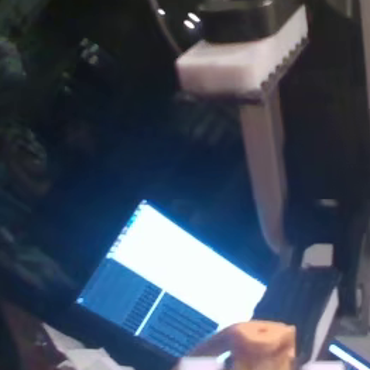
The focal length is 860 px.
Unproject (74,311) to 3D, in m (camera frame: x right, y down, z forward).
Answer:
(-0.284, 0.327, 2.283)

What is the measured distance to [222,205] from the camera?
119.54 inches

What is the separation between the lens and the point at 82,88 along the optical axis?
2.961 meters

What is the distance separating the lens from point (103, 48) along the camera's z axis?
296.8cm

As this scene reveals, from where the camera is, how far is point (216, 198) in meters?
3.031

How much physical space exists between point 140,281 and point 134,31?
1057 mm

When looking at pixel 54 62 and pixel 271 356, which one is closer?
pixel 271 356

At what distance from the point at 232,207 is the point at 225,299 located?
0.730 m

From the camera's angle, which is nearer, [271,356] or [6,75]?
[271,356]

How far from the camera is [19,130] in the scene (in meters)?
2.922

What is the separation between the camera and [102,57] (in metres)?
2.968

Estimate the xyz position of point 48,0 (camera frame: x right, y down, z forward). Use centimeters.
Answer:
(-44.7, -61.0, 293.4)

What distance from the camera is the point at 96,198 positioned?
2.956 m

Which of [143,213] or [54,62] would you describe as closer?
[143,213]

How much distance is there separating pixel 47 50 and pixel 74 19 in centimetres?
13.8

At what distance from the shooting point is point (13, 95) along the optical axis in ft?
9.577

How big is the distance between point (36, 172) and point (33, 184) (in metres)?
0.039
